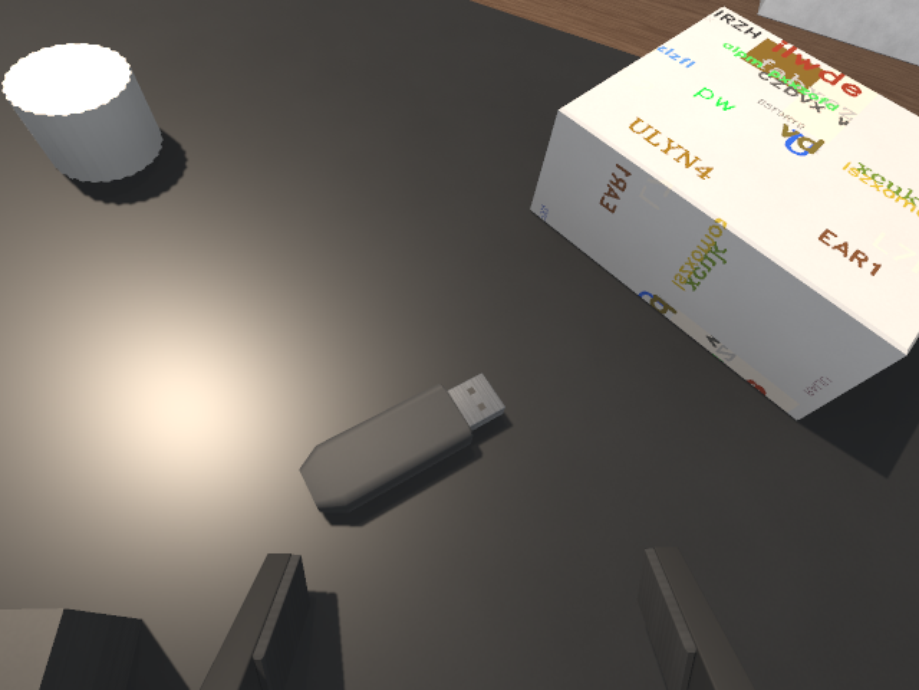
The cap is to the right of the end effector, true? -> no
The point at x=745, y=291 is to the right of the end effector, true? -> yes
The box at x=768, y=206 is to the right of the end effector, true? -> yes
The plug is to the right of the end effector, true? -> no
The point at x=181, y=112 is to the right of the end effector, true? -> no
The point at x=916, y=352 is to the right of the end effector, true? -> yes
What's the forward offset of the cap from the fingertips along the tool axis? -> 0.085 m
